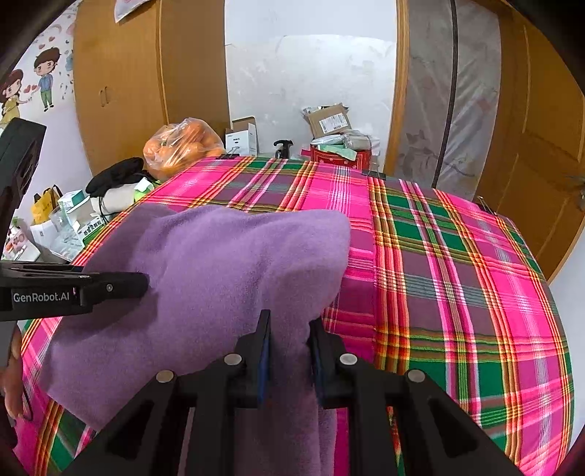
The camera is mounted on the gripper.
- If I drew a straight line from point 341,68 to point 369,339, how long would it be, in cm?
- about 126.1 cm
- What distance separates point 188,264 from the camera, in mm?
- about 143 mm
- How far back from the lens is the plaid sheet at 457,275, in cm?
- about 20.8 cm
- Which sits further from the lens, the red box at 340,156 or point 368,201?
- the red box at 340,156
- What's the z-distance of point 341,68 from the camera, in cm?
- about 83.4 cm
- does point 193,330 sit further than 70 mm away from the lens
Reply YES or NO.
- YES
